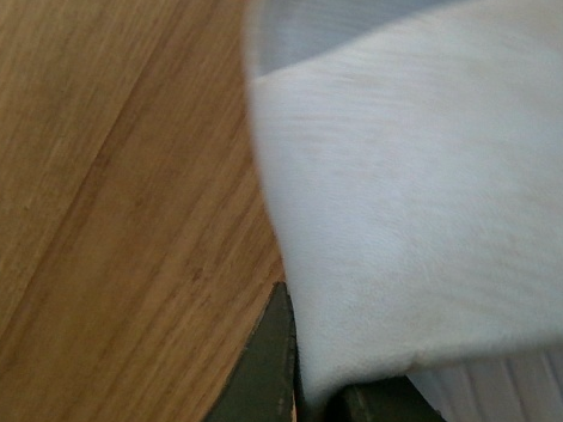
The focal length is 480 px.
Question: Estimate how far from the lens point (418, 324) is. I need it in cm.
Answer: 6.7cm

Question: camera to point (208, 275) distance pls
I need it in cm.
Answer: 21.2cm

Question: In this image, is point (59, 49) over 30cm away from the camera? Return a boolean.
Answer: False

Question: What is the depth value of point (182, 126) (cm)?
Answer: 21.5cm

